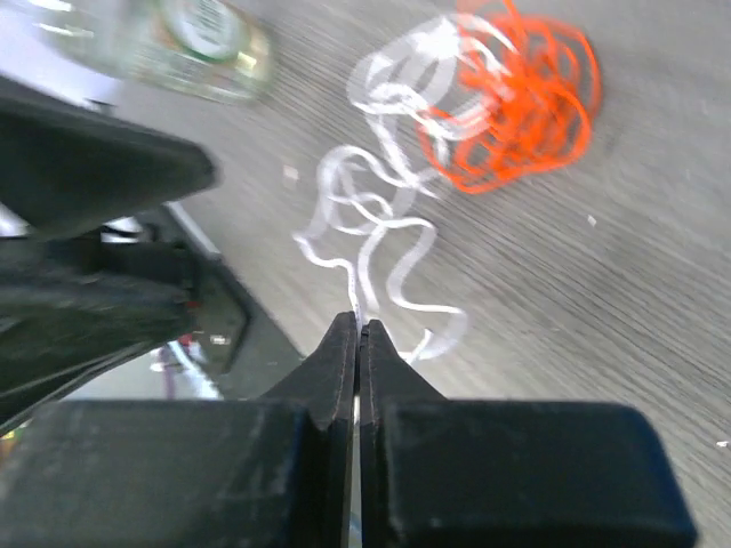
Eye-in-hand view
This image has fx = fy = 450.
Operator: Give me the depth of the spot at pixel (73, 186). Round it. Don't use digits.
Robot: fifteen centimetres
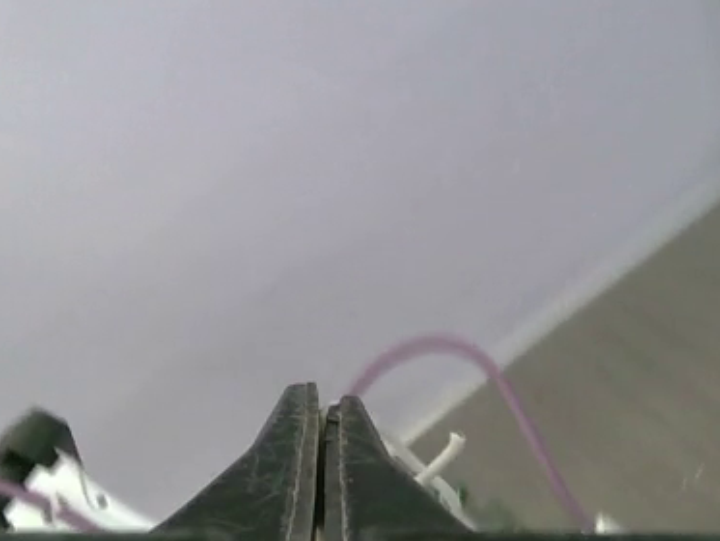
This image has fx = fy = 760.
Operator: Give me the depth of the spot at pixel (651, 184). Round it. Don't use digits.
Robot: ninety-one centimetres
